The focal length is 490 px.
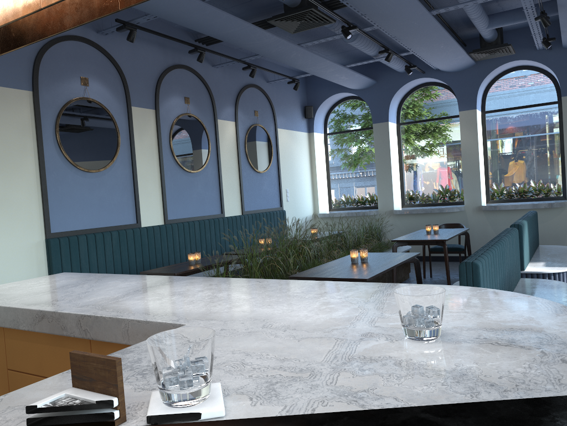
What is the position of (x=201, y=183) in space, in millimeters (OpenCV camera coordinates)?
(-1219, -439, 7281)

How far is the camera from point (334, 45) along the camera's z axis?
8.38 metres

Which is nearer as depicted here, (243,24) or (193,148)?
(243,24)

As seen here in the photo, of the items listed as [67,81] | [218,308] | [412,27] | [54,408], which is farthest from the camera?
[412,27]

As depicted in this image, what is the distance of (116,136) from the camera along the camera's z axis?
595cm

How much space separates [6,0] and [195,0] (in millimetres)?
3276

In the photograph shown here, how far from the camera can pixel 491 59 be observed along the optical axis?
8.39 m

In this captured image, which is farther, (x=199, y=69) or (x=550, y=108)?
(x=550, y=108)

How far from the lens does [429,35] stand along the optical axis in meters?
6.49

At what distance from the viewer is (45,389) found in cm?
92

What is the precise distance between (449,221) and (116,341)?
8249 millimetres

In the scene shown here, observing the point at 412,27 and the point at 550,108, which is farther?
the point at 550,108

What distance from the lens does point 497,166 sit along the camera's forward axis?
8.92m

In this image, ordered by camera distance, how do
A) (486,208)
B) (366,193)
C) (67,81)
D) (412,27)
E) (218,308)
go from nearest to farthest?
(218,308) < (67,81) < (412,27) < (486,208) < (366,193)

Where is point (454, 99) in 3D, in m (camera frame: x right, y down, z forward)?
(3.21, -2.13, 9.22)

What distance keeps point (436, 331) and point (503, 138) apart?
875cm

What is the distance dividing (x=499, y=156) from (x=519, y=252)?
4618 mm

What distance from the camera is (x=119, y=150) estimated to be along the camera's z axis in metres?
6.01

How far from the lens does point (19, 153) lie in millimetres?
4931

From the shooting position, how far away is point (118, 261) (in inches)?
230

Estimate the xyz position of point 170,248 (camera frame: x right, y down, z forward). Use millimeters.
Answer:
(-1514, 477, 6565)

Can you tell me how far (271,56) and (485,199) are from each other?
479 cm

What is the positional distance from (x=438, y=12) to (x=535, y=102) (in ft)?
12.0
